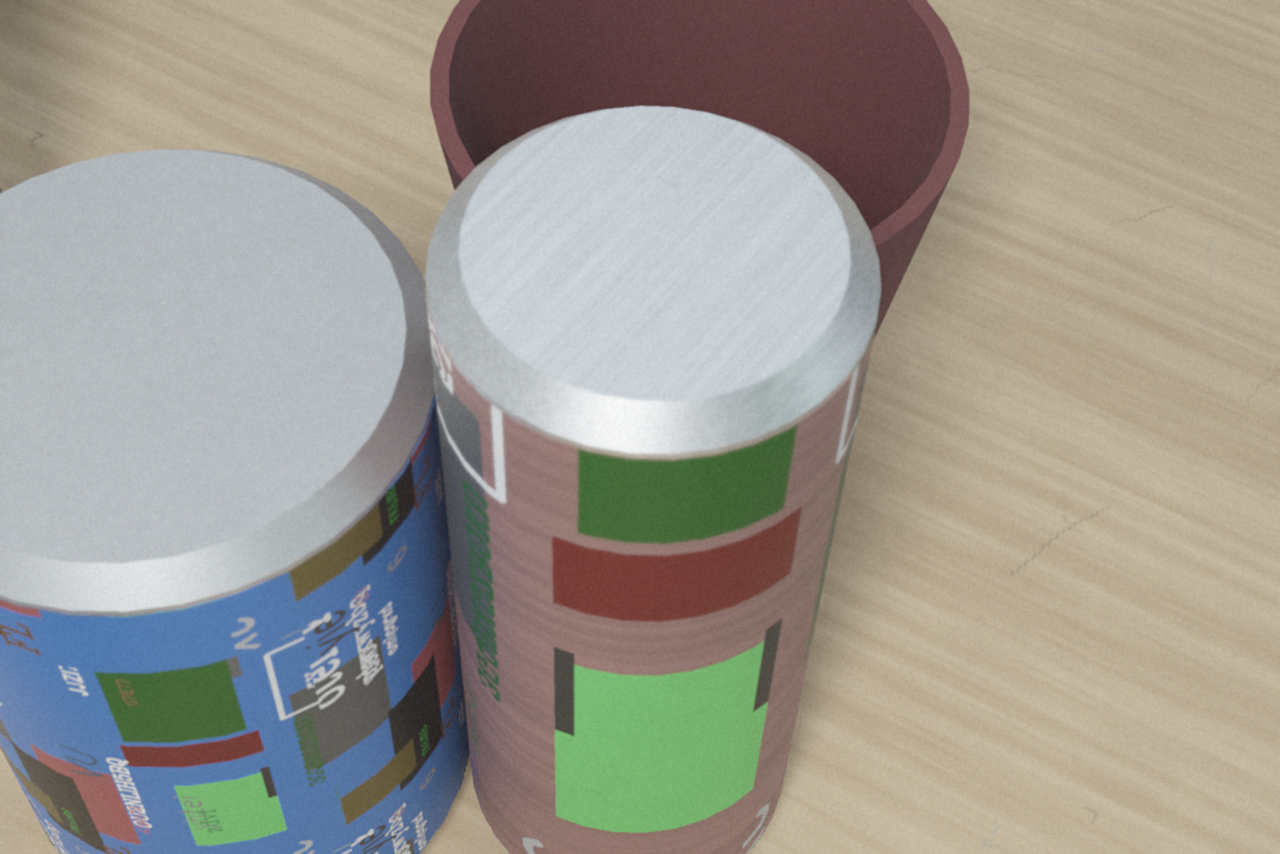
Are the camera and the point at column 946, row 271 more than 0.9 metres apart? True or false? false
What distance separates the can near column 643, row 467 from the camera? 0.210 metres
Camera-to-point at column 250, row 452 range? 0.231 metres
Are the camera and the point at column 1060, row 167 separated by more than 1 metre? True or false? false
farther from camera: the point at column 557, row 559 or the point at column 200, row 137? the point at column 200, row 137
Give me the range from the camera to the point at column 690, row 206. 0.224 metres
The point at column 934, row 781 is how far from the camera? 0.329 metres
